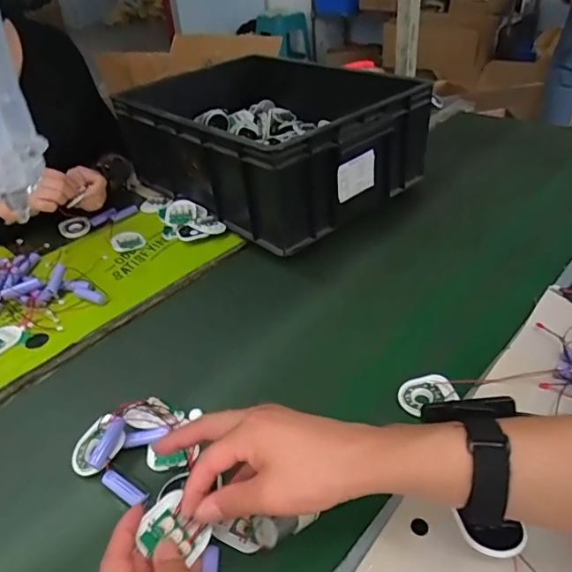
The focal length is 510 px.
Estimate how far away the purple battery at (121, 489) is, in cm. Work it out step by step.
Edges: (104, 472), (144, 502)
Actual size ≈ 4.7 cm
Apparent size = √((144 - 104)² + (502 - 472)²) = 50 px
Distance = focal length · actual size / apparent size = 510 · 4.7 / 50 = 47.9 cm
